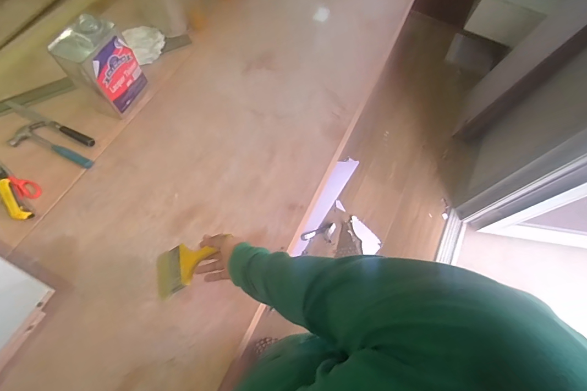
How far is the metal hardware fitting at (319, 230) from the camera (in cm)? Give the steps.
Opposite edges: (300, 238), (335, 228)
Physical size: about 15.9 cm
Size in the image = sqrt((335 - 300)^2 + (238 - 228)^2) = 36 px
Focal length: about 320 px
Distance = focal length * physical size / size in the image = 320 * 15.9 / 36 = 141.3 cm
